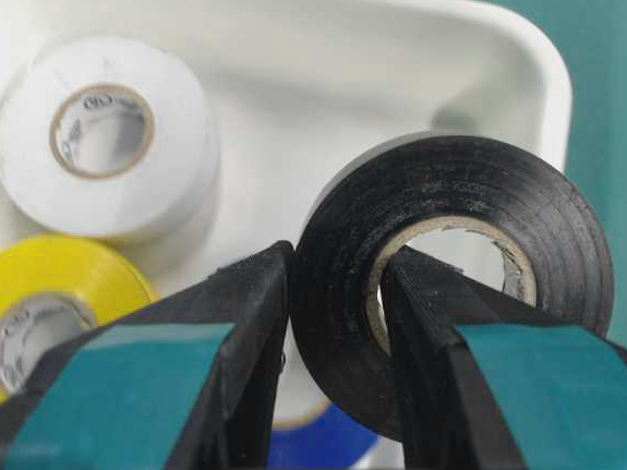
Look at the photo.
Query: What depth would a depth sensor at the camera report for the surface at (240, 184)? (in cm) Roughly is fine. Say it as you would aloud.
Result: Twenty-five centimetres
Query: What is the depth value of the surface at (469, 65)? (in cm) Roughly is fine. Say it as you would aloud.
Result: Twenty-four centimetres
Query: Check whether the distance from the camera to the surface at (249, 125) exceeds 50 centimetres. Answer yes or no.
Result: No
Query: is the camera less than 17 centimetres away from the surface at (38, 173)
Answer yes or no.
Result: No
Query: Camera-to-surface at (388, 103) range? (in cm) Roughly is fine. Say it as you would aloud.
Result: Twenty-six centimetres
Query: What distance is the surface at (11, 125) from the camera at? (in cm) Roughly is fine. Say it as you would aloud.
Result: Twenty-four centimetres
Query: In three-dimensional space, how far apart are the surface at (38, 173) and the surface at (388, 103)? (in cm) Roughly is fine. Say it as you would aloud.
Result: Thirteen centimetres
